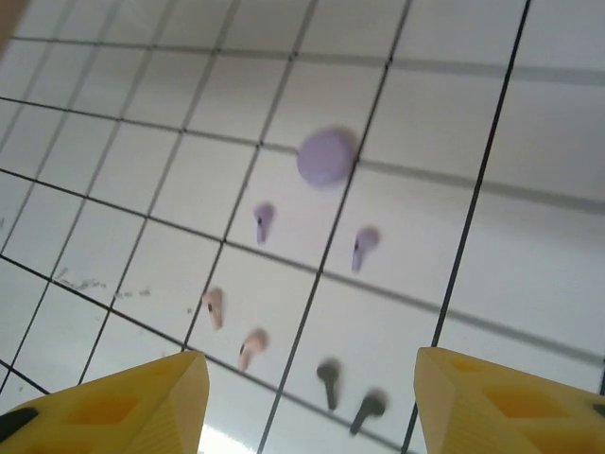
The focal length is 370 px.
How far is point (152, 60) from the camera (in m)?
0.451
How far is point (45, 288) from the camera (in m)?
0.414
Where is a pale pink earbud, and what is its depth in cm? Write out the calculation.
Position in the image: (255, 342)
Edge pixels: (238, 363), (265, 332)
Size in the image = √((265 − 238)² + (363 − 332)²) = 41 px
True size ≈ 3.2 cm
Distance from the camera = focal length × true size / size in the image = 370 × 3.2 / 41 = 28.9 cm
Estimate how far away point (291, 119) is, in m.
0.358
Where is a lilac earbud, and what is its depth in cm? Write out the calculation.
Position in the image: (366, 240)
Edge pixels: (352, 260), (374, 228)
Size in the image = √((374 − 352)² + (260 − 228)²) = 39 px
True size ≈ 3.1 cm
Distance from the camera = focal length × true size / size in the image = 370 × 3.1 / 39 = 29.4 cm
